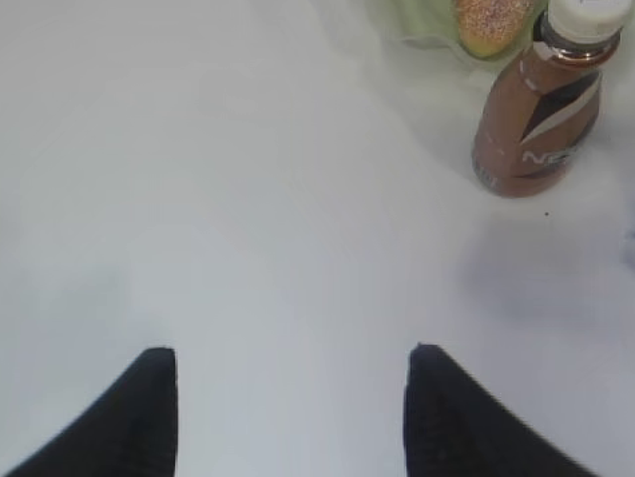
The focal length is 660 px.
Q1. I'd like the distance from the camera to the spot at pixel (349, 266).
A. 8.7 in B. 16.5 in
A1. B

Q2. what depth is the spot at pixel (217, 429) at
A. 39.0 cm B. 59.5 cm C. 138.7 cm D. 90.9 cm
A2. A

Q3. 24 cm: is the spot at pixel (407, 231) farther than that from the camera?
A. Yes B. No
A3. A

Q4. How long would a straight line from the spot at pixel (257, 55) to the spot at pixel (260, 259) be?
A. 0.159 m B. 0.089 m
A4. A

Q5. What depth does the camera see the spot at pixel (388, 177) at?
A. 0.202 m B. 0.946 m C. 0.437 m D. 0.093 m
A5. C

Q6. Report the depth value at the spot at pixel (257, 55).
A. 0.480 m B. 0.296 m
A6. A

